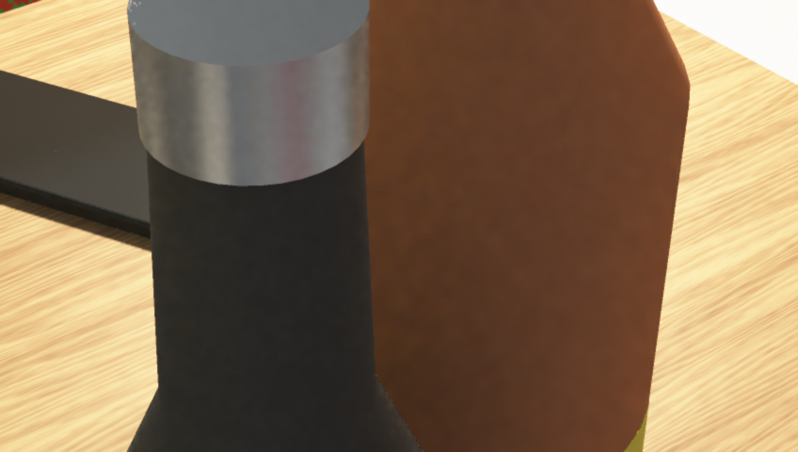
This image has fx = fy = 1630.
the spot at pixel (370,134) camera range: 29 cm
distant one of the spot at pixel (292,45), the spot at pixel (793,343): the spot at pixel (793,343)
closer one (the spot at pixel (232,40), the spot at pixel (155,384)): the spot at pixel (232,40)
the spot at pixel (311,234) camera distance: 21 cm
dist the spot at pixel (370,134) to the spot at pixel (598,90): 4 cm
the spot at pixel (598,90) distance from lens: 29 cm
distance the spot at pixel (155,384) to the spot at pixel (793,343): 24 cm
